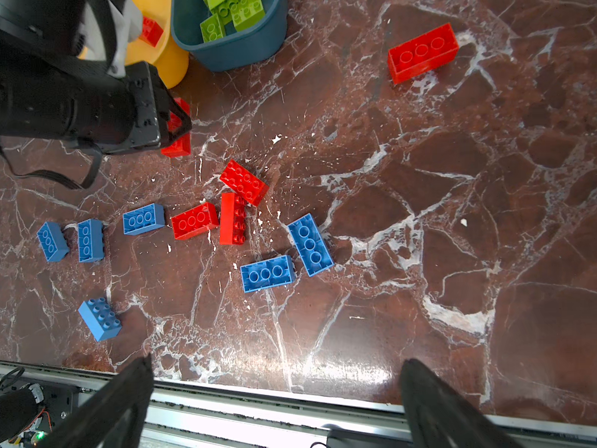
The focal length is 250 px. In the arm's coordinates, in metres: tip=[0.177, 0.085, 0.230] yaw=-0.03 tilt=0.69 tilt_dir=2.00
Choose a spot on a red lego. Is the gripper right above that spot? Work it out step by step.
Red lego: at (427, 52)
Going straight down, the gripper lands at: (334, 295)
Gap right in the picture ≈ 0.113 m
Gap up in the picture ≈ 0.255 m
Picture right, in the arm's axes = (cos(yaw), sin(yaw)) = (cos(-0.03), sin(-0.03)) = (1.000, -0.030)
Picture up, in the arm's axes = (-sin(yaw), cos(yaw)) = (0.030, 1.000)
Move = gap right × picture right + gap up × picture up = 0.113 × (1.000, -0.030) + 0.255 × (0.030, 1.000) = (0.121, 0.252) m
New position = tip + move = (0.177, 0.085) + (0.121, 0.252) = (0.298, 0.337) m
Distance to move = √(0.121² + 0.252²) = 0.280 m
Lined up (within 0.02 m)? 0.280 ≥ 0.02, so no
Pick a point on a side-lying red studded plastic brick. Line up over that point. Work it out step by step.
Side-lying red studded plastic brick: at (196, 221)
Going straight down, the gripper lands at: (334, 295)
Gap right in the picture ≈ -0.187 m
Gap up in the picture ≈ 0.093 m
Picture right, in the arm's axes = (cos(yaw), sin(yaw)) = (cos(-0.03), sin(-0.03)) = (1.000, -0.030)
Picture up, in the arm's axes = (-sin(yaw), cos(yaw)) = (0.030, 1.000)
Move = gap right × picture right + gap up × picture up = -0.187 × (1.000, -0.030) + 0.093 × (0.030, 1.000) = (-0.184, 0.099) m
New position = tip + move = (0.177, 0.085) + (-0.184, 0.099) = (-0.007, 0.184) m
Distance to move = √((-0.184)² + 0.099²) = 0.209 m
Lined up before moving (within 0.02 m)? 0.209 ≥ 0.02, so no
